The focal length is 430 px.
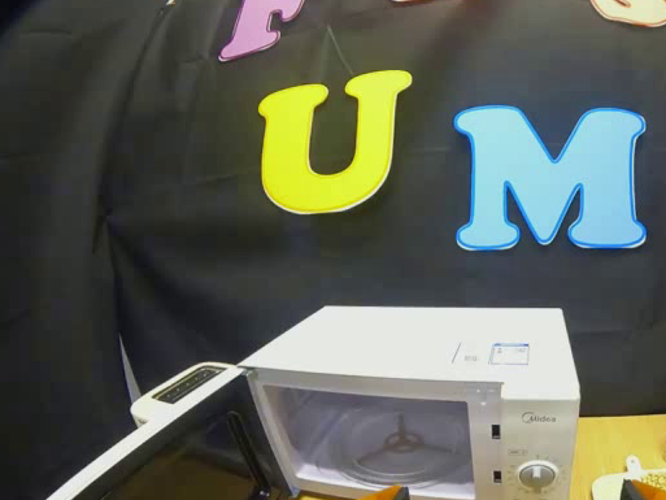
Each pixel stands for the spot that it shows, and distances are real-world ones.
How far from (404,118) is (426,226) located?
0.761ft

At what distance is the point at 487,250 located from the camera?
26.68 inches

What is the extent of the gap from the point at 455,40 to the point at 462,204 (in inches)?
14.59

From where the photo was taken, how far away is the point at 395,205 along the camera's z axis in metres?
0.736

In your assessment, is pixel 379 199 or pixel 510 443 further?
pixel 379 199

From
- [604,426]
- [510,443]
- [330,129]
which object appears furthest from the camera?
[330,129]

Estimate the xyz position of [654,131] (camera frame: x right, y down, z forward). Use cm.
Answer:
(52.2, -27.0, 54.1)

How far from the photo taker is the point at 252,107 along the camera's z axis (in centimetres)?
84.4

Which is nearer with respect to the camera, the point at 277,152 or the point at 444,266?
the point at 444,266

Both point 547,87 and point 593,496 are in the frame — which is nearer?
point 593,496

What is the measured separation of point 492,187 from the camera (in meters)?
0.667

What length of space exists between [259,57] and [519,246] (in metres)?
0.740

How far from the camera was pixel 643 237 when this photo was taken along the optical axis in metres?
0.560

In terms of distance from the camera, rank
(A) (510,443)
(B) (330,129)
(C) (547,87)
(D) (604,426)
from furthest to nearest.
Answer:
(B) (330,129)
(C) (547,87)
(D) (604,426)
(A) (510,443)

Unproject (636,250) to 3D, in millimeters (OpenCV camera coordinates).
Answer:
(505, -17, 566)

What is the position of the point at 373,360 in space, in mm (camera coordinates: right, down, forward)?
(44, 146, 475)

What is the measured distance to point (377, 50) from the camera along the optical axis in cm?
74.0

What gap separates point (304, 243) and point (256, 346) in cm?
26.8

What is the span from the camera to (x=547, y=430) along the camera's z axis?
13.00 inches

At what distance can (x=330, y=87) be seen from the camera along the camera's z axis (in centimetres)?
77.8

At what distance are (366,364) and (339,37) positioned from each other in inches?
28.45

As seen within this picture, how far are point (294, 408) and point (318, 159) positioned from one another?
50.0 centimetres

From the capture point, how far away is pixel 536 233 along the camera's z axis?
642 mm
